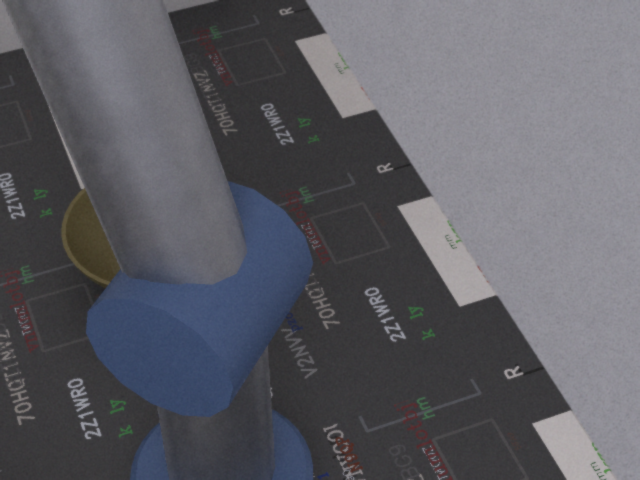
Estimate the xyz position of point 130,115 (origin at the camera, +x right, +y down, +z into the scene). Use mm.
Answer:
(-81, -53, 583)

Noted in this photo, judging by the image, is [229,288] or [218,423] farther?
[218,423]

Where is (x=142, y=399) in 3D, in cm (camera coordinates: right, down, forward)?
(-11.5, 10.4, 88.2)

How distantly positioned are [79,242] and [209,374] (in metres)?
0.33

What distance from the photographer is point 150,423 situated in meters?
0.87

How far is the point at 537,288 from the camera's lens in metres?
2.20

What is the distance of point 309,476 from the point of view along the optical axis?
80.0 centimetres

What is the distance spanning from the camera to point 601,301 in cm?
218.3

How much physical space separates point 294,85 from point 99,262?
0.795ft

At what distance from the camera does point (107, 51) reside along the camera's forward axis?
22.13 inches

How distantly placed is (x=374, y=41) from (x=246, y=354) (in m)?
2.05

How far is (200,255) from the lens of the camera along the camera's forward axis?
63.7cm

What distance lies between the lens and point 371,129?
106.0 cm

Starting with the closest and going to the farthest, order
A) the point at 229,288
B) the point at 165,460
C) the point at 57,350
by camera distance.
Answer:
the point at 229,288, the point at 165,460, the point at 57,350

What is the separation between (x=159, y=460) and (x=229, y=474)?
0.07m

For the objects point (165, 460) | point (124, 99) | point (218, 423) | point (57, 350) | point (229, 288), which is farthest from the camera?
point (57, 350)

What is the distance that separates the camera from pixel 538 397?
87.9cm

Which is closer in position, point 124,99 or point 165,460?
point 124,99

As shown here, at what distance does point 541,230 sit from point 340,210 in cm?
134.4

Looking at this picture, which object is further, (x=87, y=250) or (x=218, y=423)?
(x=87, y=250)

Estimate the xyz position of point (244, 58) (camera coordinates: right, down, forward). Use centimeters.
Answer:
(-6.2, -15.0, 112.2)

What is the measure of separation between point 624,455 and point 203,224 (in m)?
1.47

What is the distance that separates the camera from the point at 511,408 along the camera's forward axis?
87.3 cm
